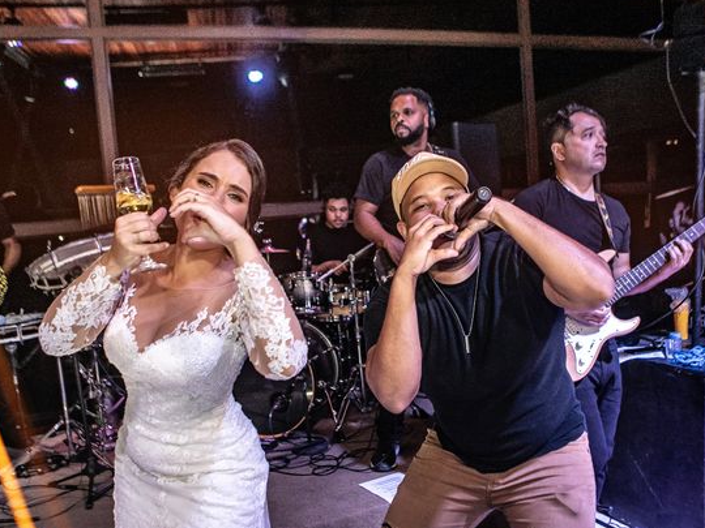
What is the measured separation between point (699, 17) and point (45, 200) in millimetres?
12167

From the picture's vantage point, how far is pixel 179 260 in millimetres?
2157

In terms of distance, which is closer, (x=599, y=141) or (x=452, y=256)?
(x=452, y=256)

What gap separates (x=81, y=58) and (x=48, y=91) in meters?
1.46

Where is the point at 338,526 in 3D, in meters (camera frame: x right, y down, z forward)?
(-0.08, 1.55, 3.43)

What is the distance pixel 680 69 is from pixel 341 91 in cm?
1229

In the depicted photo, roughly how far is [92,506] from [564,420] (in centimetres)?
336

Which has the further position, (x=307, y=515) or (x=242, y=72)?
(x=242, y=72)

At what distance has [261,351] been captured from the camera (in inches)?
71.0

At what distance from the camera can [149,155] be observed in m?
14.7

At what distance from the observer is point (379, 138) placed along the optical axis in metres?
15.5

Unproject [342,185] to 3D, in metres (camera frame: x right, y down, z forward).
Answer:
(-0.11, -0.89, 6.68)

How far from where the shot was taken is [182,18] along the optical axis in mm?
9831

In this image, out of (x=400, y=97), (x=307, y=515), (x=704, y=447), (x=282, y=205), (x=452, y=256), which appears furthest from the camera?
(x=282, y=205)

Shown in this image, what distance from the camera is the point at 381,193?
4.32m

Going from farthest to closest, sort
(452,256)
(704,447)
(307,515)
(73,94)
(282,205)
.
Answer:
(73,94) > (282,205) > (307,515) > (704,447) > (452,256)

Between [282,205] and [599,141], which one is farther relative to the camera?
[282,205]

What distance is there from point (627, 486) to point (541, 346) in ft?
6.48

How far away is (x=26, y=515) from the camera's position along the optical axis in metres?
3.98

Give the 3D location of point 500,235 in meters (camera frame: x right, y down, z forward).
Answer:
(0.64, -0.12, 2.52)

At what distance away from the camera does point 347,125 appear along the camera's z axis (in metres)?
15.7

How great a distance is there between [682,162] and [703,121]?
685 cm

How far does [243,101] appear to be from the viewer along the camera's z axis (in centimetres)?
1446
